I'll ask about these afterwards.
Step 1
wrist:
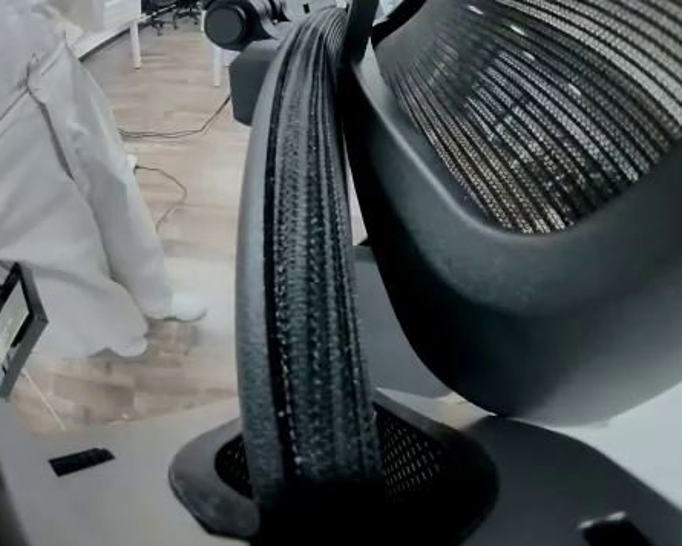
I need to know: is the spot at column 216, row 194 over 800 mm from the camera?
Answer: Yes
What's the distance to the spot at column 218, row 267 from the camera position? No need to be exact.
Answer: Depth: 926 mm.
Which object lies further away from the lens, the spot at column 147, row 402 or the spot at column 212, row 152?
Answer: The spot at column 212, row 152 sits farther back.
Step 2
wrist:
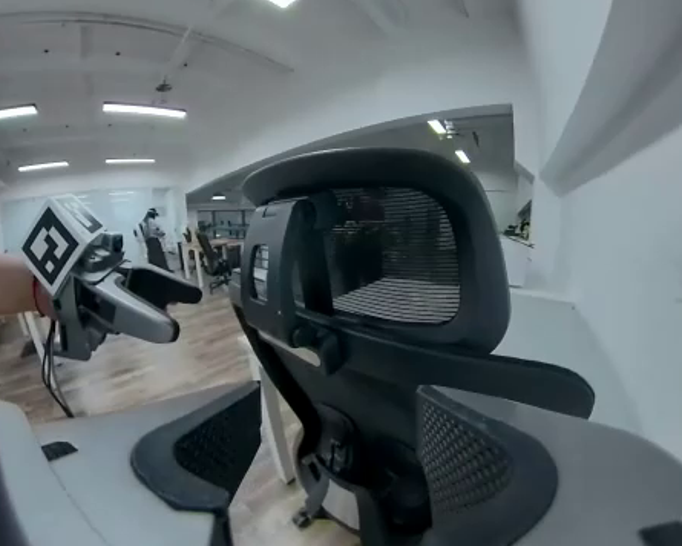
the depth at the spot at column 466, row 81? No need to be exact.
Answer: Somewhere near 1690 mm.
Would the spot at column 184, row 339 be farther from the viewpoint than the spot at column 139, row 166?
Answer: No
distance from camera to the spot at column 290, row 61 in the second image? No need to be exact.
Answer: I'd estimate 2500 mm.
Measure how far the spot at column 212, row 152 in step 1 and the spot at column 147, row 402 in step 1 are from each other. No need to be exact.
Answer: Roughly 1272 mm in a straight line.
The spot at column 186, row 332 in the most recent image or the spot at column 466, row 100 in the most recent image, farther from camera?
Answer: I'd go with the spot at column 186, row 332 in the most recent image.
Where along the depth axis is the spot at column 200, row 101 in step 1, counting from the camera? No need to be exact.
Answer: 1269 mm or so.
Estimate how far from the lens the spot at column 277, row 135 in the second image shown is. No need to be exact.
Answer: Estimated at 3003 mm.
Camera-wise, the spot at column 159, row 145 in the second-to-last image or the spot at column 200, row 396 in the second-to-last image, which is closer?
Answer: Going with the spot at column 200, row 396 in the second-to-last image.
